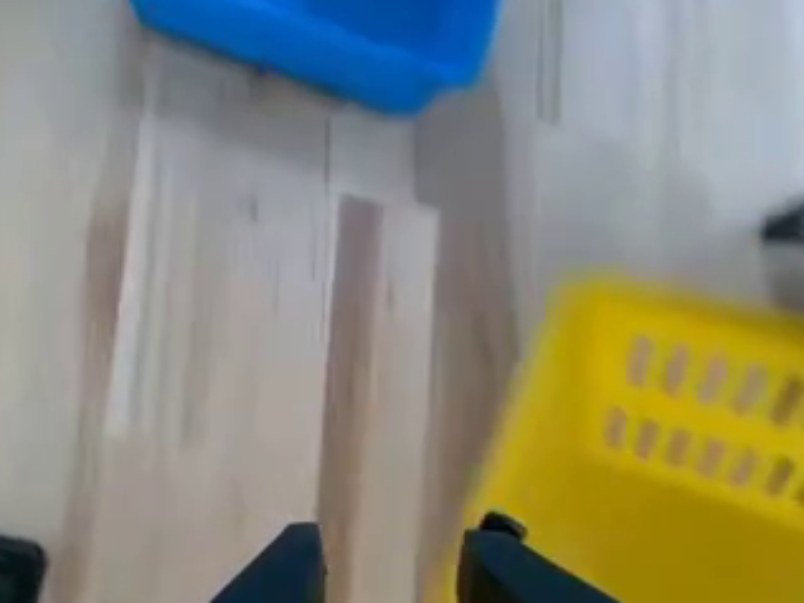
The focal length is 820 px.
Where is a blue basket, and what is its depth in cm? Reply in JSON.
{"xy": [384, 59], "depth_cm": 32.4}
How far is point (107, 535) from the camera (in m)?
0.323
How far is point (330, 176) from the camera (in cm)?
35.7
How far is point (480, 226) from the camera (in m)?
0.360
